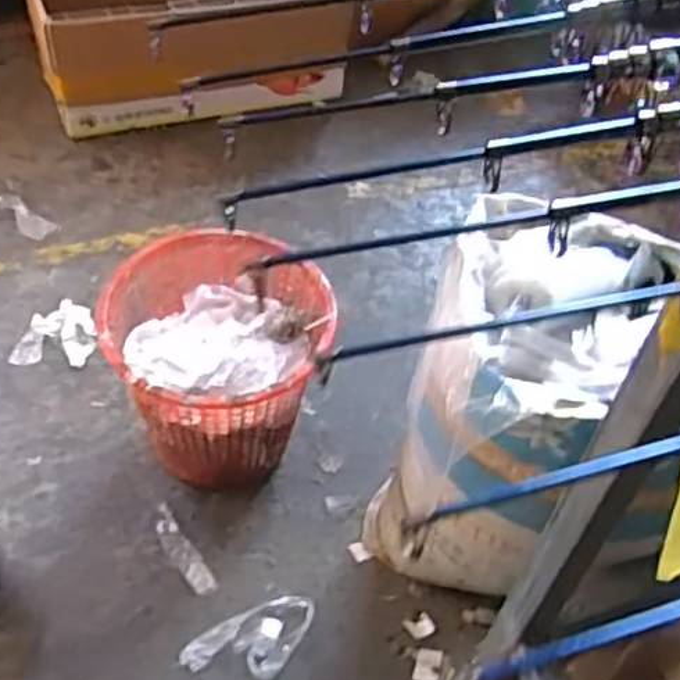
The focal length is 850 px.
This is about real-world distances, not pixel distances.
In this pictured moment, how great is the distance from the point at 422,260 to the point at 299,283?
1.414 ft

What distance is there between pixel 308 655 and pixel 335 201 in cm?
82.7

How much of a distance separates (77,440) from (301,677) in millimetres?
461

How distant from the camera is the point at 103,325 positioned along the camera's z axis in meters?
1.003

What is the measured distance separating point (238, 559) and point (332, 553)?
0.123m

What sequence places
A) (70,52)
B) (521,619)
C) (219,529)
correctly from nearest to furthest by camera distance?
(521,619) → (219,529) → (70,52)

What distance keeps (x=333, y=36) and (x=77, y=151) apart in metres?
0.543

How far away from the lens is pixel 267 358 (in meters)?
1.065

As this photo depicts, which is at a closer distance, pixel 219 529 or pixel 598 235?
pixel 598 235

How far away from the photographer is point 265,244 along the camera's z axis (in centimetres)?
111.0

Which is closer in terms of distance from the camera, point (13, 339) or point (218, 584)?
point (218, 584)

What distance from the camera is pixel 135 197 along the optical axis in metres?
1.539

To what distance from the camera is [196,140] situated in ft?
5.350

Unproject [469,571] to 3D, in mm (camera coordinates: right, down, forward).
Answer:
(154, 274, 1005)

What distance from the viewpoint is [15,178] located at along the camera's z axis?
5.096 ft

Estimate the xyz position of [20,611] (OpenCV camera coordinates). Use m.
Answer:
(-0.386, 0.328, 1.014)

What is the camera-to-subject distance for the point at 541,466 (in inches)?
33.62

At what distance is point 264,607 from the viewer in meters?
1.046

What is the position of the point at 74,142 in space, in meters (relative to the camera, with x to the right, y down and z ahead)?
(-0.510, -0.380, 1.631)

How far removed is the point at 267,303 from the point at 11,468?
16.42 inches

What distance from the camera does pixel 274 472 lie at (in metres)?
1.183

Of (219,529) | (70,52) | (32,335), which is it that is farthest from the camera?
(70,52)

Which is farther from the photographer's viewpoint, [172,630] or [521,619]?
[172,630]
